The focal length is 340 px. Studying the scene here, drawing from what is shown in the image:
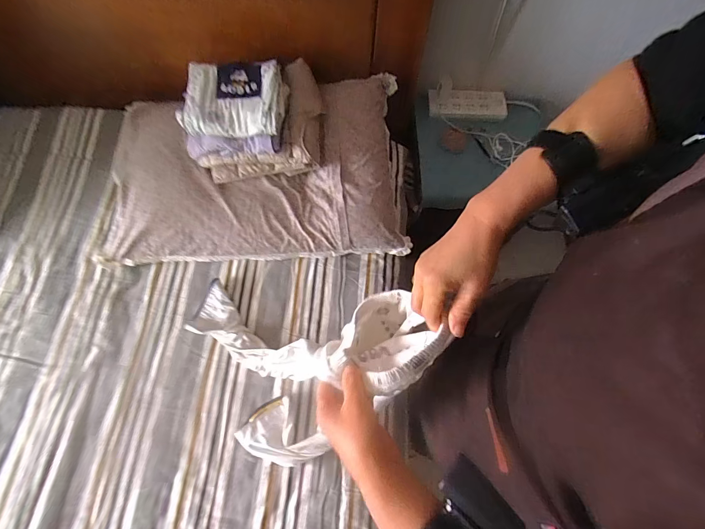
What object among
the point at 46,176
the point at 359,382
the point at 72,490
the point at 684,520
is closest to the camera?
the point at 684,520

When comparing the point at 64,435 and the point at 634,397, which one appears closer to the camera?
the point at 634,397

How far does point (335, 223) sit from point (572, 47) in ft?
3.00

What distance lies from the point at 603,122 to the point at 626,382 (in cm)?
24.1

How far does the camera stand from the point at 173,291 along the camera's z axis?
31.47 inches

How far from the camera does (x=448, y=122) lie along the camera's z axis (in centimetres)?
99.6

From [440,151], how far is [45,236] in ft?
3.45

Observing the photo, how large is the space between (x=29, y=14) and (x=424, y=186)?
3.303 ft

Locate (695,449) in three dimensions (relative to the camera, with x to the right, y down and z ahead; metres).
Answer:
(0.140, 0.076, 0.139)

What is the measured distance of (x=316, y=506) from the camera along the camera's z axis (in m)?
0.66

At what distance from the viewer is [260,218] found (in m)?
0.79

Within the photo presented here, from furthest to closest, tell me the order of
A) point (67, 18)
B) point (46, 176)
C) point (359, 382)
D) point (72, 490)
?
point (46, 176)
point (67, 18)
point (72, 490)
point (359, 382)

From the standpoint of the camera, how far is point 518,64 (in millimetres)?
1005

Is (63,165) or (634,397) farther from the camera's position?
(63,165)

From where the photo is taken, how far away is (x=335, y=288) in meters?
0.81

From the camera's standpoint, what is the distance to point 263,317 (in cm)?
78.5

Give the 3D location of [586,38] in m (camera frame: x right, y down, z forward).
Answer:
(0.687, -0.664, 1.000)

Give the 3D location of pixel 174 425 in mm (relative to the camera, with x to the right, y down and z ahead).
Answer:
(-370, 334, 706)

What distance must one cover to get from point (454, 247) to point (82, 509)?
851 mm

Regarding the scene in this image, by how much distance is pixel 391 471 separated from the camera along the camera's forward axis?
0.30 m

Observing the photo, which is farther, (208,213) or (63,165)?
(63,165)

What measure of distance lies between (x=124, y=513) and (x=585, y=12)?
160.3cm

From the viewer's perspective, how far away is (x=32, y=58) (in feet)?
2.75
